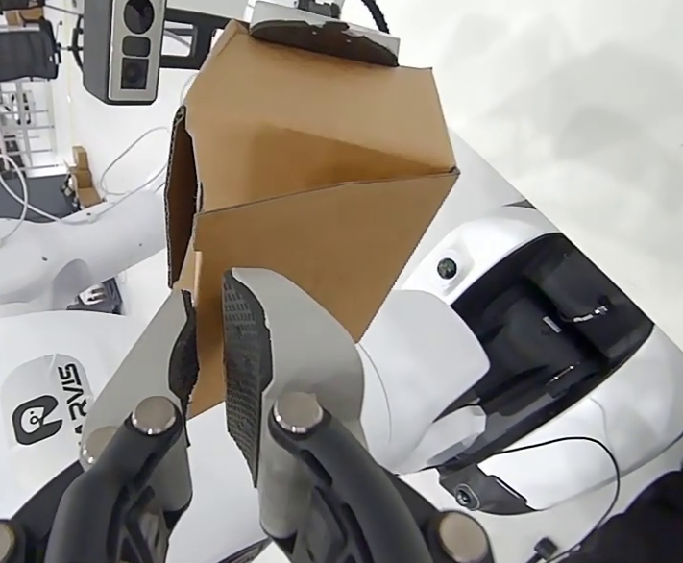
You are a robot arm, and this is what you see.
Q1. Quick one: point <148, 435> or point <469, 187>, which is farther out from the camera? Answer in a sentence.
A1. I'd go with point <469, 187>.

Q2. Is it the case that point <567, 409> lies farther from the camera than point <627, 484>?
A2. Nope

Q3. What's the depth to point <583, 177>? Answer in a sentence.
A3. That's 52.6 centimeters.

Q4. camera to point <501, 446> distance pls
Answer in a sentence.
A4. The depth is 107.5 centimeters.

Q5. How far away does point <65, 559> sit from the point where this was shot? Tell me briefly.
A5. Roughly 5.6 centimeters.

